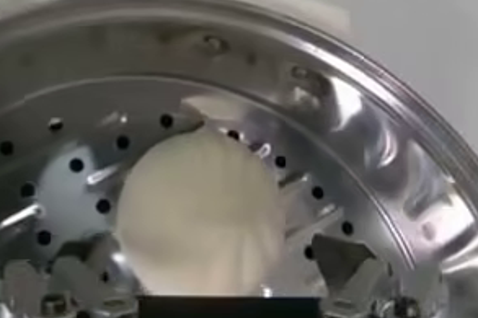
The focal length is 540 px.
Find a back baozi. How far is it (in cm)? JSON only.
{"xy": [198, 212], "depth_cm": 22.1}
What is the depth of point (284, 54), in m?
0.223
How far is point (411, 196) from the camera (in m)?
0.240
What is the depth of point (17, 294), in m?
0.155
